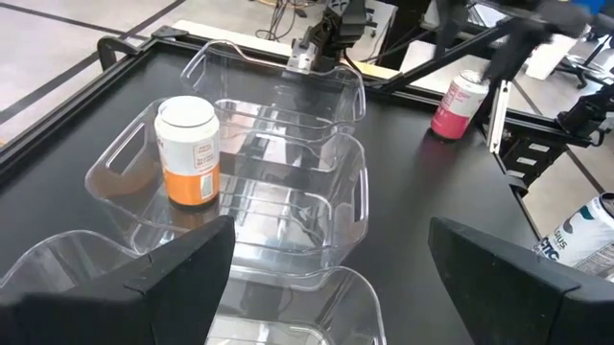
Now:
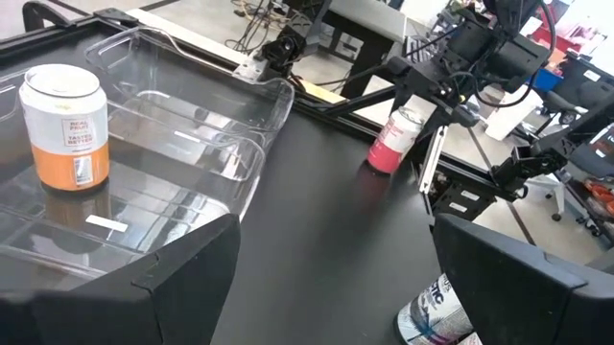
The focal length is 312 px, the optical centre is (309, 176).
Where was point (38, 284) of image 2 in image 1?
hidden
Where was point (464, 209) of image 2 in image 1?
[534, 162]
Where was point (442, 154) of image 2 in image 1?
[507, 111]
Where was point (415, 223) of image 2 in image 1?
[493, 185]
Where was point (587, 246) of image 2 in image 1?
out of view
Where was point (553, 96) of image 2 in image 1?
[603, 19]
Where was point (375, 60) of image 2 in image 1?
[412, 23]
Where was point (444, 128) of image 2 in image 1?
[507, 84]
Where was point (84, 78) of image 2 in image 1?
[203, 106]
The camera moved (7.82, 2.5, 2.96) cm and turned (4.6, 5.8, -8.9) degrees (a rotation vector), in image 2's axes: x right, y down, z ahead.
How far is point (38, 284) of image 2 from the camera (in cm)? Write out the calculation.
Same point in image 1: hidden, so can't triangulate
Estimated depth ~ 26.8 cm
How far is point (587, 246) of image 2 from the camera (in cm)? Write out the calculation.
Same point in image 1: out of view, so can't triangulate
Estimated depth ~ 290.5 cm
